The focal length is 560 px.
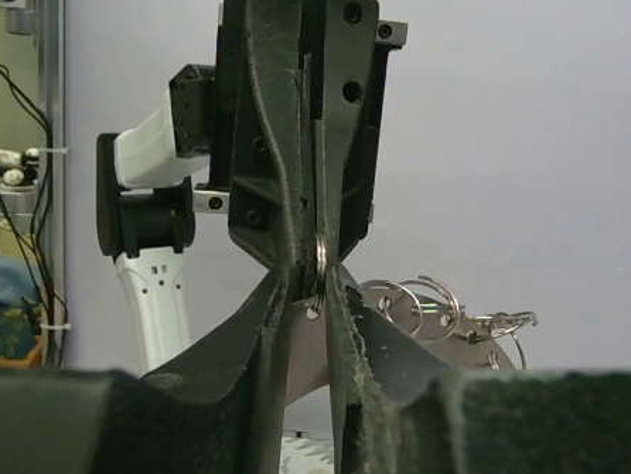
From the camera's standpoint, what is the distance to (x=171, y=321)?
548 millimetres

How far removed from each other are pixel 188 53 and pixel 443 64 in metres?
0.34

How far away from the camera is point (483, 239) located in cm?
81.2

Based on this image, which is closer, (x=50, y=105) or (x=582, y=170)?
(x=50, y=105)

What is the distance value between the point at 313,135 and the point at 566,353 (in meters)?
0.80

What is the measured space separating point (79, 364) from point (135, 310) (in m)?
0.38

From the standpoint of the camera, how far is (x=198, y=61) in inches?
28.74

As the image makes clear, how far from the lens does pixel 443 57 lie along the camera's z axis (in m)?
0.74

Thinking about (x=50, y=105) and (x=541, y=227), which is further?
(x=541, y=227)

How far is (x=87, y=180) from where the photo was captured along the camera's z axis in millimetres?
772

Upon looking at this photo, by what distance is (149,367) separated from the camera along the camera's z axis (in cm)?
53.7

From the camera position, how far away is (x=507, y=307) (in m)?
0.84

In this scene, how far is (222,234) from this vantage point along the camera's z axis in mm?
804

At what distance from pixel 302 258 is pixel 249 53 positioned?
0.08 meters

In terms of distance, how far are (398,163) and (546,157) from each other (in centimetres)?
21.1

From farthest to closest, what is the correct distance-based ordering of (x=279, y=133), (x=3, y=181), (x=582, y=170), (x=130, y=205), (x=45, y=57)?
1. (x=3, y=181)
2. (x=582, y=170)
3. (x=45, y=57)
4. (x=130, y=205)
5. (x=279, y=133)

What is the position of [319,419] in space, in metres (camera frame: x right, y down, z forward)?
(0.005, 0.279, 0.867)

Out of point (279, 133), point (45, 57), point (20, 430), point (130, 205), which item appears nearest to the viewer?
point (20, 430)

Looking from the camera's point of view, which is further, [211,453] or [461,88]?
[461,88]

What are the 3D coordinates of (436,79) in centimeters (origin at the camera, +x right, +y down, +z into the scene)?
(16.5, -21.5, 74.8)

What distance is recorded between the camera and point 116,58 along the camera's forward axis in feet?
2.39

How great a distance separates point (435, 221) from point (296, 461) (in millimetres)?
383

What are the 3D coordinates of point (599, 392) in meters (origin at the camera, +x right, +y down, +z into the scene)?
(0.017, 0.009, 0.034)
